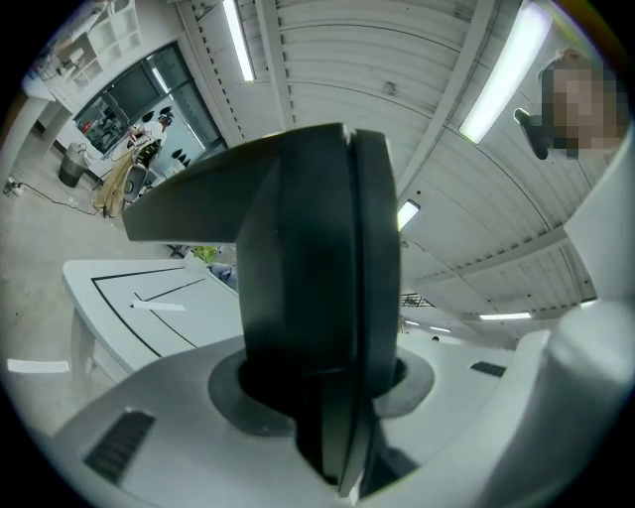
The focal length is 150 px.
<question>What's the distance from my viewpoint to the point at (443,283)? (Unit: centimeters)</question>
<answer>around 309.7 cm</answer>
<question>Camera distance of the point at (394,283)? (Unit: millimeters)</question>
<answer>around 53 mm</answer>
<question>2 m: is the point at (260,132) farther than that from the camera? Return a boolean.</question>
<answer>true</answer>
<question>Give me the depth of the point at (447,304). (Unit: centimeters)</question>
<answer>around 362.4 cm</answer>
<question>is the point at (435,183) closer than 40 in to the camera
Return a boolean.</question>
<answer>false</answer>
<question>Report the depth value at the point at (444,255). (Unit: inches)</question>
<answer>around 94.2 in</answer>
